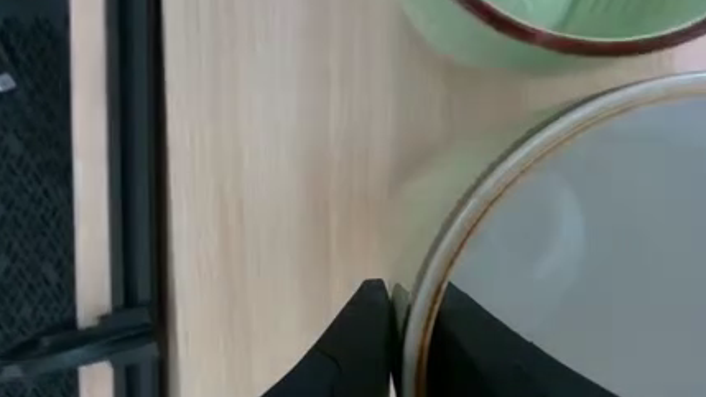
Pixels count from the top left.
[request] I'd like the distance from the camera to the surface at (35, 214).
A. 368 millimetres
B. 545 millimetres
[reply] B.
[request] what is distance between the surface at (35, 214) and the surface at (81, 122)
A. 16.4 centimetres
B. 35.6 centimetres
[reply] B.
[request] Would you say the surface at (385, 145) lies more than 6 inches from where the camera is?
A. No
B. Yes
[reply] B.
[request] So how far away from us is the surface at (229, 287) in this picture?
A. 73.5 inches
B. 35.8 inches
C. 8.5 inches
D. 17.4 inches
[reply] C.
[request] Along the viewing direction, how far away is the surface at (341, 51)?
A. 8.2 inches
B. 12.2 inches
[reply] A.
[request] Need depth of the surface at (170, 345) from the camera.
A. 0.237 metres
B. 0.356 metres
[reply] A.
